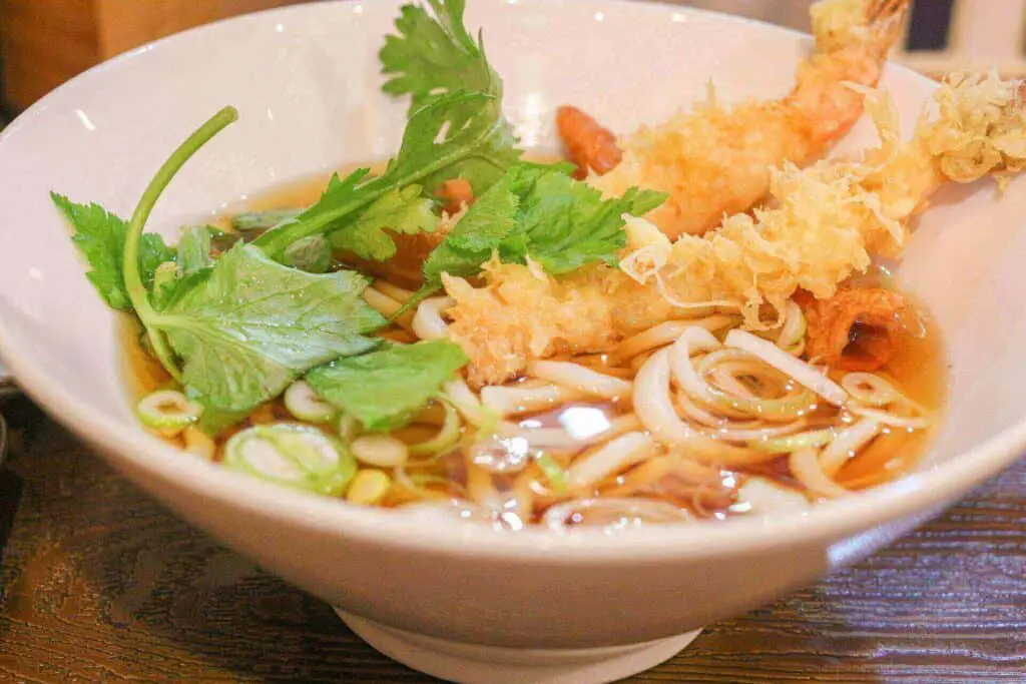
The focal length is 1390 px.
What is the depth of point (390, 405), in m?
0.24
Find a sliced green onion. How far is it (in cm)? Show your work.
Location: (292, 458)
Edges: (225, 444), (355, 470)
Size in pixels = √((355 - 225)² + (470 - 444)²) = 133 px
Physical size ≈ 2.4 cm
Depth = focal length × physical size / size in pixels = 1390 × 2.4 / 133 = 25.1 cm
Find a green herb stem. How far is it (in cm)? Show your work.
Location: (141, 219)
Edges: (154, 351), (225, 107)
Size in pixels = √((225 - 154)² + (351 - 107)²) = 254 px
Physical size ≈ 4.9 cm
Depth = focal length × physical size / size in pixels = 1390 × 4.9 / 254 = 26.8 cm
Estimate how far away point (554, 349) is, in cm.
29.0
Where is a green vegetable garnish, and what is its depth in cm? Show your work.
Location: (226, 301)
Edges: (54, 200), (362, 351)
Size in pixels = √((362 - 54)² + (351 - 200)²) = 343 px
Physical size ≈ 6.4 cm
Depth = focal length × physical size / size in pixels = 1390 × 6.4 / 343 = 25.9 cm
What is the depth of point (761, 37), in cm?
35.8
